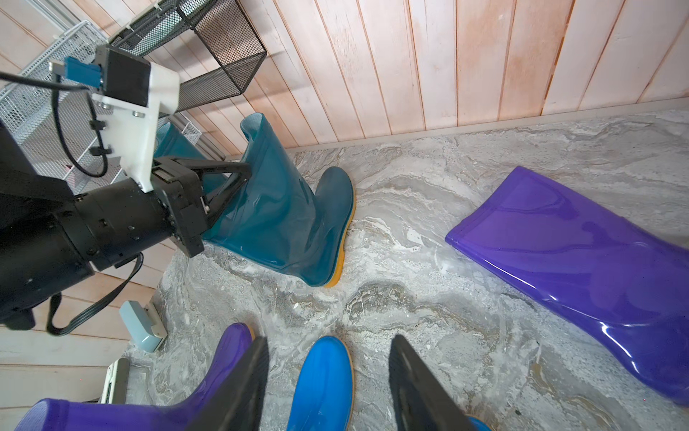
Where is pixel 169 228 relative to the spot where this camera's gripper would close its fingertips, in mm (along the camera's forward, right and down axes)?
(117, -142, -38)

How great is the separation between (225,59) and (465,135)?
51.8 cm

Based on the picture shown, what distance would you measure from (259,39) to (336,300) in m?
0.50

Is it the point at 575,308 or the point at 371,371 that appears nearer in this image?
the point at 575,308

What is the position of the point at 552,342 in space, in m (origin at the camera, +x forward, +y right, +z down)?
(0.294, 0.272, 0.148)

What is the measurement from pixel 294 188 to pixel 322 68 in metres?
0.29

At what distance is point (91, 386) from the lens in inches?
24.18

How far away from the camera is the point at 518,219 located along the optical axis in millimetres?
333

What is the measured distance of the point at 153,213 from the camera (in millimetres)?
198

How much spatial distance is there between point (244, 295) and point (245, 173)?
0.36m

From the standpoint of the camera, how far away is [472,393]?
30.5 cm

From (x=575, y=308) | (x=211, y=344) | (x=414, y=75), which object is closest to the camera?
(x=575, y=308)

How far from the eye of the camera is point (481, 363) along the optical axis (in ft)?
1.03

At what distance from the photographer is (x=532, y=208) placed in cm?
33.1

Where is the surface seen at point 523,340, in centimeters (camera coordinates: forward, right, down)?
(30.7, 24.6, 15.2)

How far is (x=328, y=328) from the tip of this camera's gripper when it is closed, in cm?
35.5

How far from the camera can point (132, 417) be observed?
286 millimetres

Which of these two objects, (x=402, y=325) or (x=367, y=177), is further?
(x=367, y=177)

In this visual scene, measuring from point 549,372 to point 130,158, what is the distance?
481 millimetres

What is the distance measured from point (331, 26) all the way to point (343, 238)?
35.7 cm

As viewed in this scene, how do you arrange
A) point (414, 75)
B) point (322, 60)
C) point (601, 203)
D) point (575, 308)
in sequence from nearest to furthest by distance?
point (575, 308) < point (601, 203) < point (414, 75) < point (322, 60)

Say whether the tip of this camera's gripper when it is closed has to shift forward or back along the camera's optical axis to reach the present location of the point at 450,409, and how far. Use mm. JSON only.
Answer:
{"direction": "back", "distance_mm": 35}

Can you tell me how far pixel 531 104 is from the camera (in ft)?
1.40

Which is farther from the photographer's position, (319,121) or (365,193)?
(319,121)

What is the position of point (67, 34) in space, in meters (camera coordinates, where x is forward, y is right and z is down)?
(0.513, -0.562, -0.355)

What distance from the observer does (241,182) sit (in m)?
0.26

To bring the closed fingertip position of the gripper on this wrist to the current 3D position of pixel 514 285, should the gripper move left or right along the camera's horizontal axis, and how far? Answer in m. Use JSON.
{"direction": "right", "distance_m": 0.236}
